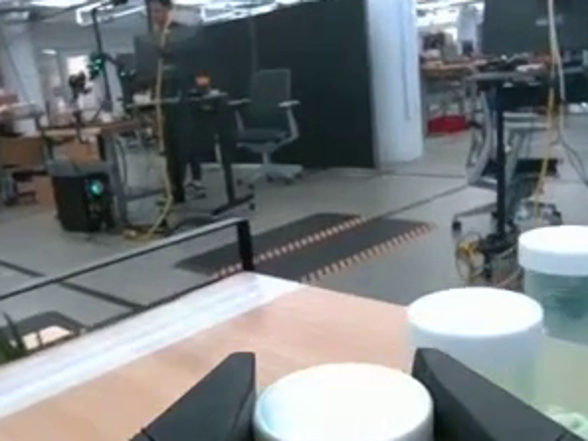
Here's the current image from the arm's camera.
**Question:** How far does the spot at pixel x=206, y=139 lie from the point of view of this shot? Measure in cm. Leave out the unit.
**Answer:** 489.4

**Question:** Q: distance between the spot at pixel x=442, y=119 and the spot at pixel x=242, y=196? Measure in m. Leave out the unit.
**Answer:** 2.012

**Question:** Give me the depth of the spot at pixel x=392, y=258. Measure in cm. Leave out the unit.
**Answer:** 357.7

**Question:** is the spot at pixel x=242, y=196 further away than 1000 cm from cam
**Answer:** No

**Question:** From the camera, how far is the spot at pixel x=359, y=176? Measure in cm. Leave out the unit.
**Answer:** 559.0

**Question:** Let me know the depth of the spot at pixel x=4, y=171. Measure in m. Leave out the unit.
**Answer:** 5.476

